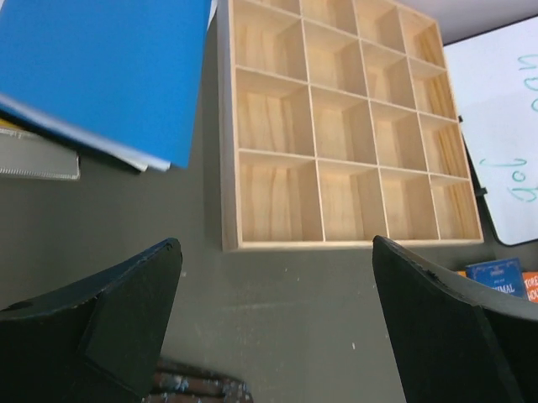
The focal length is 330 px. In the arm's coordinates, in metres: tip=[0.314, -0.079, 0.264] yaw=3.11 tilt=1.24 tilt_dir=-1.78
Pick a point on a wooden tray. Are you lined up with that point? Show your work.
Wooden tray: at (371, 170)
Where the gripper would land if lowered vertically: (173, 284)
Error right in the image ≈ 0.259 m
Error up in the image ≈ 0.171 m
Image right, in the arm's axes = (cos(yaw), sin(yaw)) = (cos(3.11), sin(3.11)) = (-1.000, 0.032)
Image up, in the arm's axes = (-sin(yaw), cos(yaw)) = (-0.032, -1.000)
Move = error right × image right + error up × image up = 0.259 × (-1.000, 0.032) + 0.171 × (-0.032, -1.000) = (-0.264, -0.163) m
New position = tip + move = (0.314, -0.079) + (-0.264, -0.163) = (0.050, -0.242) m
Distance to move = √((-0.264)² + (-0.163)²) = 0.310 m
Lined up (within 0.02 m)? 0.310 ≥ 0.02, so no
